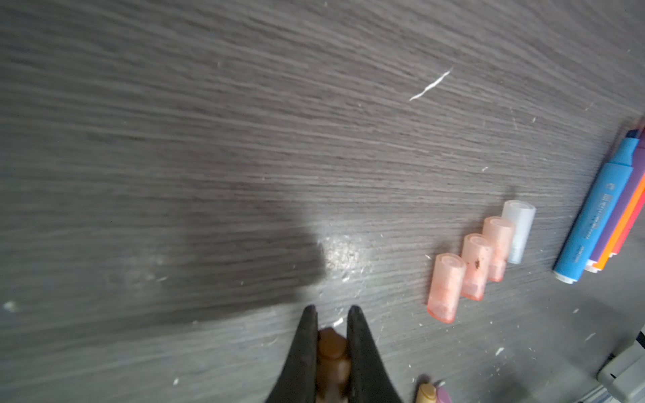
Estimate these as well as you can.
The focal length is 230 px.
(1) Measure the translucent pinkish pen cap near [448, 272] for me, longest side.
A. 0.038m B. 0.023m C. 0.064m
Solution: A
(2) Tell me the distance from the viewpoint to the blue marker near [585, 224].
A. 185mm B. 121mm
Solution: A
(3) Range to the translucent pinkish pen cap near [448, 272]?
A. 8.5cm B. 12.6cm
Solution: B
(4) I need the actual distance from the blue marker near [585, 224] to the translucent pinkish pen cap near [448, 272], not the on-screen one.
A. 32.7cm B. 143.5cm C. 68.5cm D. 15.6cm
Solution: D
